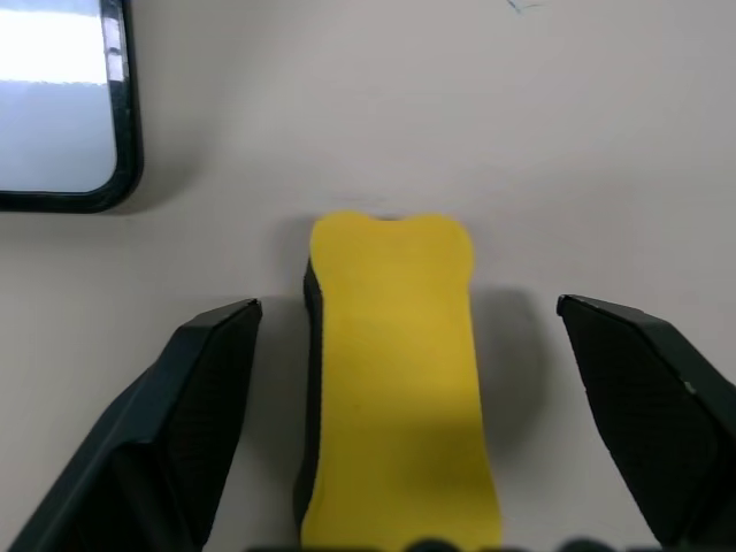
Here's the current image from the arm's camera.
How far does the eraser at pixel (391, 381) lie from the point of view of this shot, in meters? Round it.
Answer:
0.09m
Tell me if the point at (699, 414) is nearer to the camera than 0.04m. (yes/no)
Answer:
no
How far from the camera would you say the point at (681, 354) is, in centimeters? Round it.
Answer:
7cm
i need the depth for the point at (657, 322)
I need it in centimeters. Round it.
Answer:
8cm
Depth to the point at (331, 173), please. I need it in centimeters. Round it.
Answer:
11cm
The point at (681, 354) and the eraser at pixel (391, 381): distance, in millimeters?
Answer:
47mm
